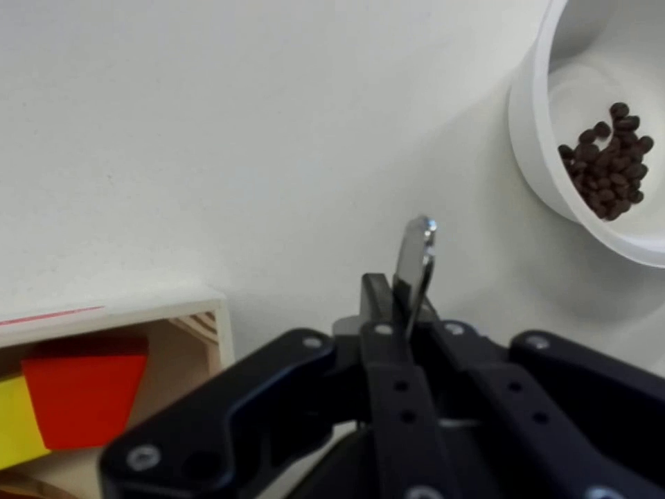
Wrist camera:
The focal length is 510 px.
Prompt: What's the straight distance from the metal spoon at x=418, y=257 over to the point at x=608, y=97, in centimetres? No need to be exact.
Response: 23 cm.

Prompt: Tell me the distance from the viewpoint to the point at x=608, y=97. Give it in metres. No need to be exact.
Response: 0.30 m.

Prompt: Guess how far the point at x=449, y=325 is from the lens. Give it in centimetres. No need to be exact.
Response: 13 cm.

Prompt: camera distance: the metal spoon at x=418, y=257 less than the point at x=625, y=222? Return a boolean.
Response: True

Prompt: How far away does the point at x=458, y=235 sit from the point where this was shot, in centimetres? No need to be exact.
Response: 27 cm.

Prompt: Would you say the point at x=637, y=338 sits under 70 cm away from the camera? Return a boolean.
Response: True

